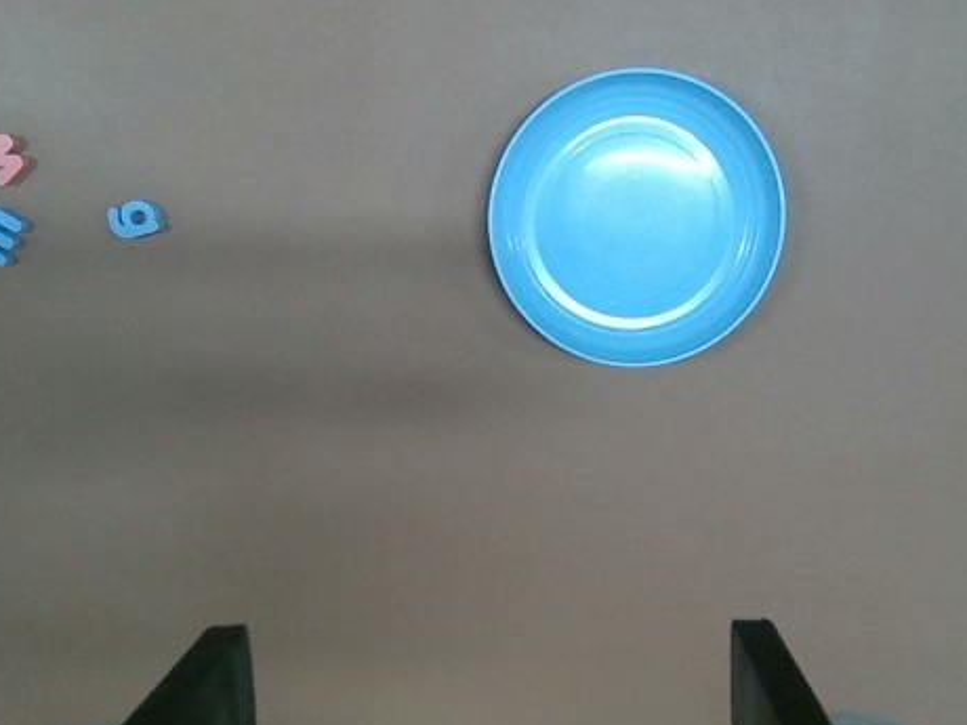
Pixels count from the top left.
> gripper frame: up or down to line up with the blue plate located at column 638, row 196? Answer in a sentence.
In the gripper frame, the vertical direction toward the blue plate located at column 638, row 196 is up.
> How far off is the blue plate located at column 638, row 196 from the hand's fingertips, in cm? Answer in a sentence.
The gap between the jaw tips and the blue plate located at column 638, row 196 is about 42.6cm.
